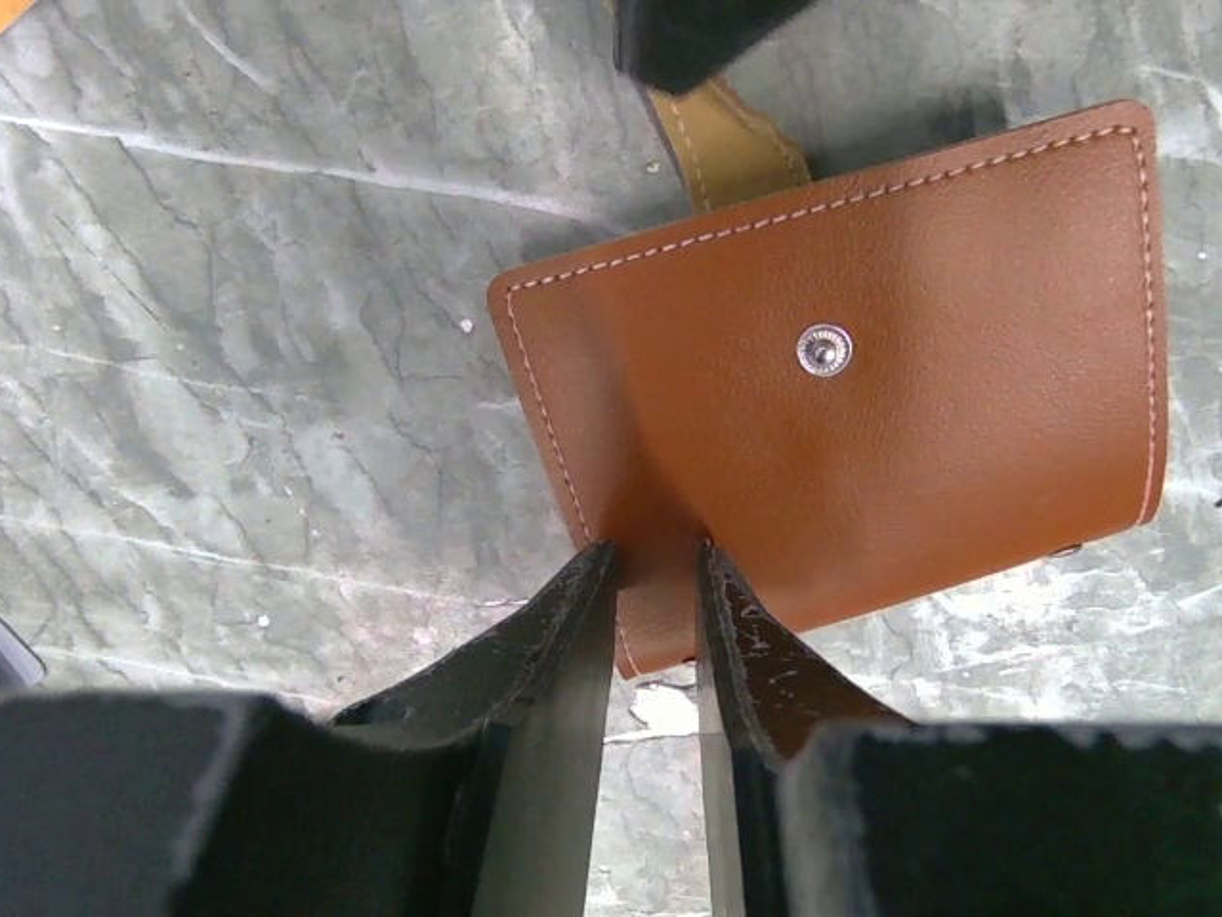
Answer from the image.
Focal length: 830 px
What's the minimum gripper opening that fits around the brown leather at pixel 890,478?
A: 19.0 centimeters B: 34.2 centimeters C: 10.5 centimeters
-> C
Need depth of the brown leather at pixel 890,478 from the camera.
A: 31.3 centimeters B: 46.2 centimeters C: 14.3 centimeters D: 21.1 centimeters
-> C
